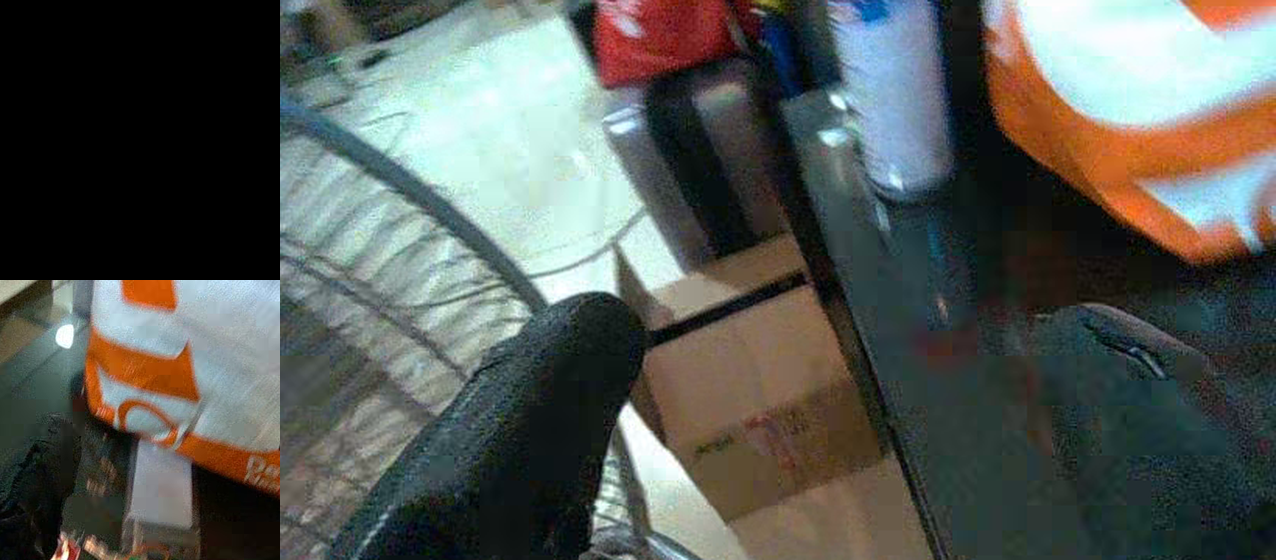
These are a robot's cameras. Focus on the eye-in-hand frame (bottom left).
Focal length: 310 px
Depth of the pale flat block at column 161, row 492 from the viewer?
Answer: 26.1 centimetres
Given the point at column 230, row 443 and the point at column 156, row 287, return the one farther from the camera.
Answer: The point at column 230, row 443
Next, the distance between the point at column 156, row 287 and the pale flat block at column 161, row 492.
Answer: 16.0 centimetres
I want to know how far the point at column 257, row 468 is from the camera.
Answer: 23.2 centimetres
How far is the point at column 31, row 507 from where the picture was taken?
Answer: 6.8 centimetres
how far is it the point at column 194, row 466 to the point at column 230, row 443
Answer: 6.3 centimetres
